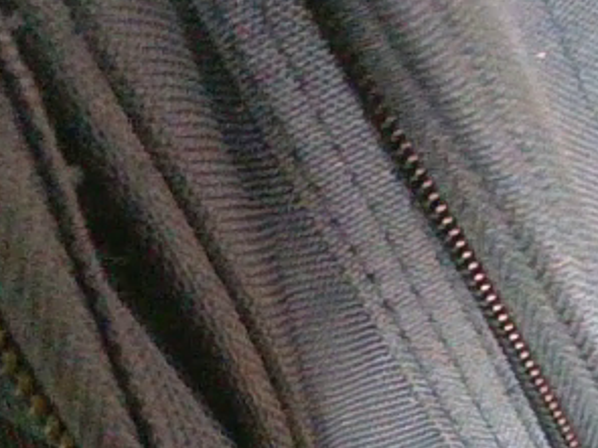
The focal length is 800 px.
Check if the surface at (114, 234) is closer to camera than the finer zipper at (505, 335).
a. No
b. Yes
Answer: b
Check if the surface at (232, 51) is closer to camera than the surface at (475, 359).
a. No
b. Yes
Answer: b
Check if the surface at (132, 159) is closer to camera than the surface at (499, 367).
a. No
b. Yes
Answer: b
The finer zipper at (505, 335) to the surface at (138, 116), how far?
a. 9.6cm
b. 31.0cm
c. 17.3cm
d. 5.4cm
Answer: d
